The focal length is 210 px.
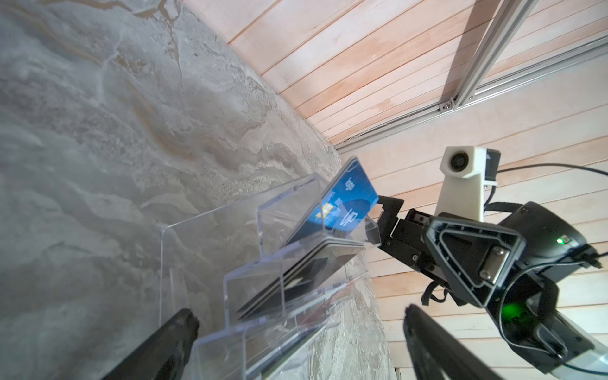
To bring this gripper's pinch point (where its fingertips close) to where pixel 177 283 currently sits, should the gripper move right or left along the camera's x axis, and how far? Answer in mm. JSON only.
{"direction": "left", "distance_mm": 69}

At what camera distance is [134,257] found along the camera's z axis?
0.108m

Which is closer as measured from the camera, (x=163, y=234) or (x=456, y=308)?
(x=163, y=234)

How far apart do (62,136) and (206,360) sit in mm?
131

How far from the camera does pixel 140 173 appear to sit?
0.121m

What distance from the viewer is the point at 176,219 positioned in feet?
0.438

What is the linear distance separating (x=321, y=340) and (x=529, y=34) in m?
0.716

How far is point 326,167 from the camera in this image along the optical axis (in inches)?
20.47

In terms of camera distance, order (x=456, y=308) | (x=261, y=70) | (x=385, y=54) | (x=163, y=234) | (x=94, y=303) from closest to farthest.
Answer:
(x=94, y=303)
(x=163, y=234)
(x=261, y=70)
(x=385, y=54)
(x=456, y=308)

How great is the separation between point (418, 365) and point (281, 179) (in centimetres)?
22.4

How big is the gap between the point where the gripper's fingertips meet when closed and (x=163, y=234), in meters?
0.088

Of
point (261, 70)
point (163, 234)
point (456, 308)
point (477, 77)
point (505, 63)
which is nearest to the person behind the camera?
point (163, 234)

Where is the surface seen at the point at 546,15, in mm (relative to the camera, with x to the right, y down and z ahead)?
(490, -333, 422)

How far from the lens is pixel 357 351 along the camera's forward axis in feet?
1.232

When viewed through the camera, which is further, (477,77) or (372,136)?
(372,136)

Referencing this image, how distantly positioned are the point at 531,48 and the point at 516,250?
0.635m

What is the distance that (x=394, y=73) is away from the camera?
0.475m

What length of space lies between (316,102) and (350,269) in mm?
360

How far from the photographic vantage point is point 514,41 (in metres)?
0.476

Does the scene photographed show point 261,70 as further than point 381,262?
No

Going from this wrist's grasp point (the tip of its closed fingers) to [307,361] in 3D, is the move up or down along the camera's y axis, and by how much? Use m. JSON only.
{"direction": "down", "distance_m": 0.112}

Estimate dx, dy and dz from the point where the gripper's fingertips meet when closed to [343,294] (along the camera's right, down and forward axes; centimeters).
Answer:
(8.1, 11.3, 28.5)

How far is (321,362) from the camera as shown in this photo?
25.2cm

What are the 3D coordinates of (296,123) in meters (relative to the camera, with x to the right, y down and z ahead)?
(-0.002, -0.127, 0.398)

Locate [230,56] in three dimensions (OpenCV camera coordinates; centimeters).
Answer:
(-7.7, -14.8, 24.3)

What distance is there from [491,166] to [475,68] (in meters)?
0.375

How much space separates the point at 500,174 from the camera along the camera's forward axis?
62.6 centimetres
